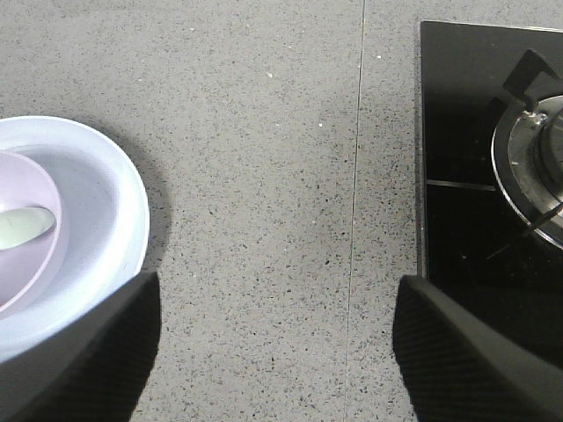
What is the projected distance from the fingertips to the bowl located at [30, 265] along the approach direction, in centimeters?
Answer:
about 20.4 centimeters
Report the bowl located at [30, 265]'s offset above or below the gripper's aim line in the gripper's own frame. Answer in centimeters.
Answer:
10.3 centimeters down
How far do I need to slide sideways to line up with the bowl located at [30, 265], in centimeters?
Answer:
19.6 centimeters to the left
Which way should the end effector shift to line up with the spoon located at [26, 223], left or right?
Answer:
left
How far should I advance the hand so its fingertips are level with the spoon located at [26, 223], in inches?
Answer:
about 8.3 inches
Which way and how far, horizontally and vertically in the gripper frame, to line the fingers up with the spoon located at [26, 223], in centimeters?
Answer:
19.6 centimeters to the left / 6.9 centimeters down
